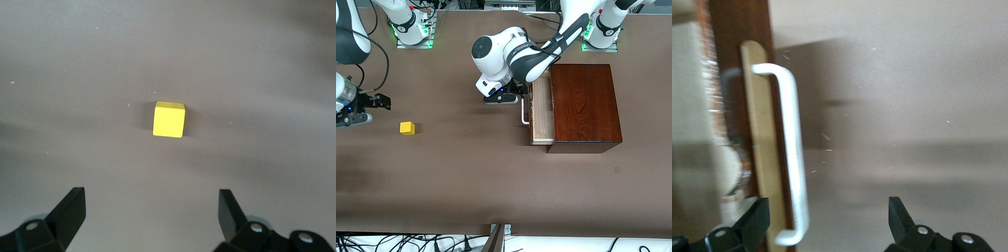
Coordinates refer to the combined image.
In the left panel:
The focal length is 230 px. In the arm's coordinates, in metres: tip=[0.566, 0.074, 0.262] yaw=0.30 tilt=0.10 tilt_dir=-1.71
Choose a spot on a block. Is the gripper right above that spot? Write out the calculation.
Block: at (168, 120)
Going straight down, the gripper lands at: (167, 120)
Gap right in the picture: about 0.003 m
Gap up in the picture: about 0.001 m
Picture right, in the arm's axes = (cos(yaw), sin(yaw)) = (cos(0.30), sin(0.30)) = (0.955, 0.296)
Picture up, in the arm's axes = (-sin(yaw), cos(yaw)) = (-0.296, 0.955)
Move = gap right * picture right + gap up * picture up = 0.003 * (0.955, 0.296) + 0.001 * (-0.296, 0.955) = (0.003, 0.002) m
Target = tip + move = (0.566, 0.074) + (0.003, 0.002) = (0.569, 0.076) m
Length of the move = sqrt(0.003^2 + 0.002^2) = 0.004 m
Lined up (within 0.02 m)? 0.004 < 0.02, so yes
